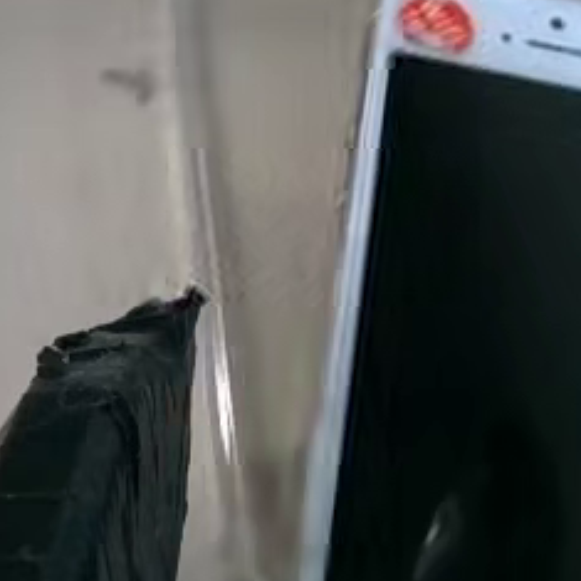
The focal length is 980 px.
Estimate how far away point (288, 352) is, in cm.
13.6
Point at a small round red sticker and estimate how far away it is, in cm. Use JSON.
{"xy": [436, 21], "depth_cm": 15.0}
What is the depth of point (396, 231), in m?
0.135
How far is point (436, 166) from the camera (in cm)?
14.0
